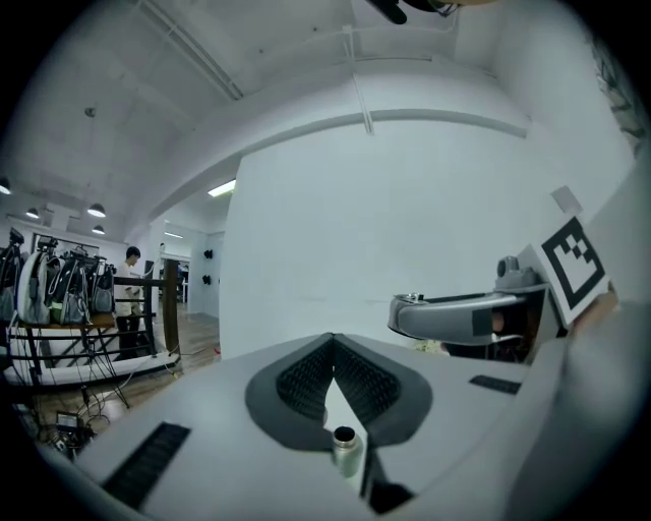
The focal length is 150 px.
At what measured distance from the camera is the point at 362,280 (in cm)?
67.1

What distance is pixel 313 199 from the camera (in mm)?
806

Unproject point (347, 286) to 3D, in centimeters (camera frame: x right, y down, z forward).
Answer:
(9.1, 12.3, 68.7)

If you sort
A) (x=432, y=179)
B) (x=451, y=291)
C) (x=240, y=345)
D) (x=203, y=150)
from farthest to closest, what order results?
(x=203, y=150) → (x=240, y=345) → (x=432, y=179) → (x=451, y=291)

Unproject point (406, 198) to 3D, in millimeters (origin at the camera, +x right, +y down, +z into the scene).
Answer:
(380, -292, 663)

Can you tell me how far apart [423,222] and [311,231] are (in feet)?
1.788

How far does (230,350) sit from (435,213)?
4.790 ft

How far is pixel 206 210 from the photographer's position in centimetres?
358.4

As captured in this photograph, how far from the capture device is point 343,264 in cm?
70.8

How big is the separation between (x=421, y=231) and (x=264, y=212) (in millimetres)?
878

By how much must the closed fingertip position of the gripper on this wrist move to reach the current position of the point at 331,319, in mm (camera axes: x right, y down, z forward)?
(10, 225, 578)

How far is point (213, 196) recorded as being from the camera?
3.195 metres

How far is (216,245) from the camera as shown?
396.9 cm

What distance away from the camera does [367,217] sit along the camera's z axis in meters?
0.706

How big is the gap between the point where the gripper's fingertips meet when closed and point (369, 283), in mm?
582

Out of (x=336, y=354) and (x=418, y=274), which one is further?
(x=418, y=274)

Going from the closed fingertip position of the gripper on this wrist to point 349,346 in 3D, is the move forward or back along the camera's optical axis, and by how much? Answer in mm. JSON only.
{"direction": "back", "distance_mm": 21}

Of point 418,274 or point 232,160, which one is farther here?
point 232,160

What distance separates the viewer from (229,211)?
1.022 metres

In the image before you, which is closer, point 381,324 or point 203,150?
point 381,324

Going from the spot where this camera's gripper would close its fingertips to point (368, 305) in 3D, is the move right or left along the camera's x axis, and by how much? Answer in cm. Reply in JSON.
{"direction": "right", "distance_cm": 17.4}

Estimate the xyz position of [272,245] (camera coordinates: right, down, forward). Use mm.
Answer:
(-315, -78, 845)

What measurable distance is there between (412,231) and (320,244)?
0.437 metres

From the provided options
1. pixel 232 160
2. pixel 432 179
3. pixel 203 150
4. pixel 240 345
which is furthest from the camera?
pixel 203 150

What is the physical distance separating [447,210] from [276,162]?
42.83 inches

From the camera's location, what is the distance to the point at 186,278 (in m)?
3.552

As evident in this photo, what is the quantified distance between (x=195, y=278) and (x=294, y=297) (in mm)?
4892
